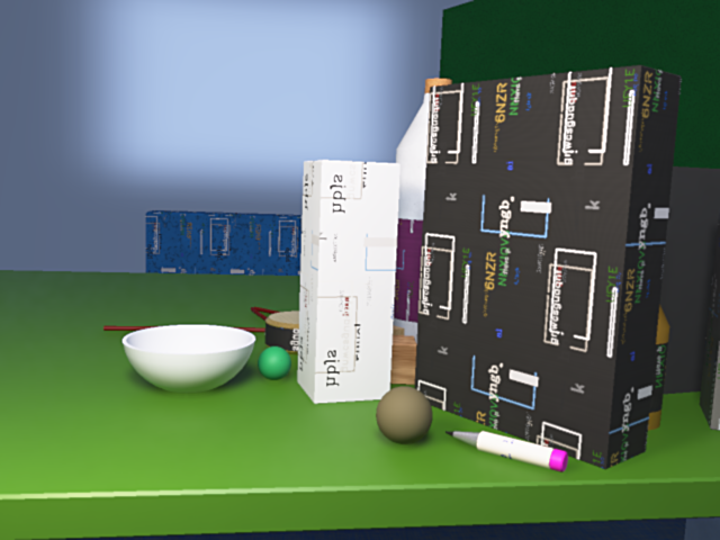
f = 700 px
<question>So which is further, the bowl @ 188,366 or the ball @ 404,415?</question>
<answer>Farther: the bowl</answer>
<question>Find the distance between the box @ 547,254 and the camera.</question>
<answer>The camera is 52.4 centimetres from the box @ 547,254.</answer>
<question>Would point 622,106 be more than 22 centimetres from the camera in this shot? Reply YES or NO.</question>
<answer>YES</answer>
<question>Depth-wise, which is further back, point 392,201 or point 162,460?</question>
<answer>Point 392,201, by depth.</answer>
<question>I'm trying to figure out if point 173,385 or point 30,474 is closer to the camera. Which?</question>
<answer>Point 30,474 is closer.</answer>
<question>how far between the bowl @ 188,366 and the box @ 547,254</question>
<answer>I get 31.0 centimetres.</answer>
